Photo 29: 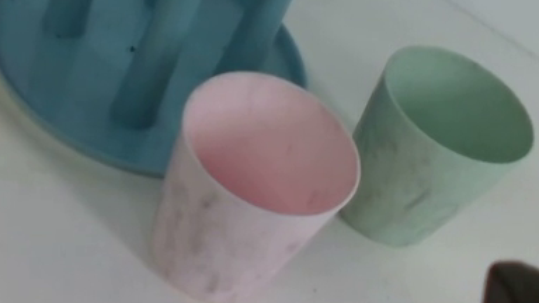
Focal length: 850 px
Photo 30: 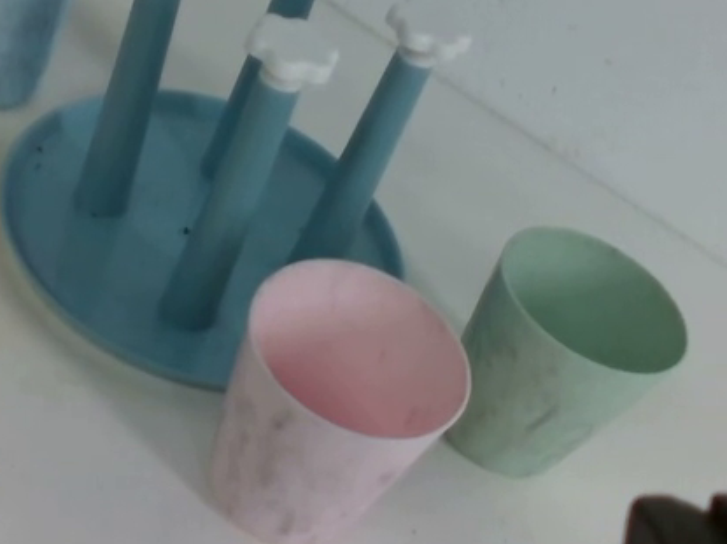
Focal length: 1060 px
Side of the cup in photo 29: right.
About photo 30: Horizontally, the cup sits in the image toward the right.
